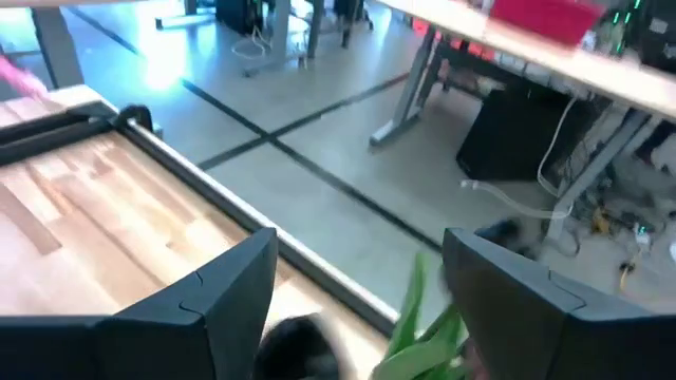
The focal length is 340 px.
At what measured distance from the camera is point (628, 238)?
214.2cm

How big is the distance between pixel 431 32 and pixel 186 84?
1.687 metres

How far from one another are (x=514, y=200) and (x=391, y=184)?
0.835 m

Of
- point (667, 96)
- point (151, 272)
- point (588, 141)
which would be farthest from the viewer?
point (588, 141)

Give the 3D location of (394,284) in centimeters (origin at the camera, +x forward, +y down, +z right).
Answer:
(154.5, 43.9, 26.5)

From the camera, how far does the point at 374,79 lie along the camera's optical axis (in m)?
3.079

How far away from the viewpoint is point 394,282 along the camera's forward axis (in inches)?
61.01

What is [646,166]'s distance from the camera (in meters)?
2.679

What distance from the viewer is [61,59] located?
4.373 ft

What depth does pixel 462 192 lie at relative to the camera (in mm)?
2137

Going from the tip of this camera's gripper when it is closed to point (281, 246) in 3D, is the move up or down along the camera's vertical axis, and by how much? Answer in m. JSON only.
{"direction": "down", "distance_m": 0.069}

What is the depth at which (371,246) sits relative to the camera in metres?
1.677

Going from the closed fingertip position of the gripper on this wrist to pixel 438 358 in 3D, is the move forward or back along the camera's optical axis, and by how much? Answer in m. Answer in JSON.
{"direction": "forward", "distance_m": 0.058}

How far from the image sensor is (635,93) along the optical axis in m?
1.484

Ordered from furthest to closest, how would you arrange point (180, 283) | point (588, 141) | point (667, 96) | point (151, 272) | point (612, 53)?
point (588, 141)
point (612, 53)
point (667, 96)
point (151, 272)
point (180, 283)

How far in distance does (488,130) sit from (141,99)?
222.3 cm

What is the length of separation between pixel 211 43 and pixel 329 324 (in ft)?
10.143

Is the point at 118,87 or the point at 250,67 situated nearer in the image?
the point at 118,87

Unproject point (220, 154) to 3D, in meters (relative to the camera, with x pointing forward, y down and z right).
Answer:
(1.939, -0.183, -0.652)

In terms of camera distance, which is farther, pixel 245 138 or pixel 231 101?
pixel 231 101

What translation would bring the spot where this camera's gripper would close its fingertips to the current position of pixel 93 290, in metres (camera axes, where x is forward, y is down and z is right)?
(0.303, 0.108, -0.304)

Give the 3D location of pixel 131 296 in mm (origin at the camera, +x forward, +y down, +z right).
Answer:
(417, 134, -250)

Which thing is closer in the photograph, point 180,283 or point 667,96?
point 180,283

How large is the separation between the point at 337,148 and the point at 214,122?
0.786m

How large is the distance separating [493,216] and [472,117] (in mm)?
1217

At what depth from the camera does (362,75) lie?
10.209 ft

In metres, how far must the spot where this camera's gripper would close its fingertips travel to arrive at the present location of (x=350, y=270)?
1.483
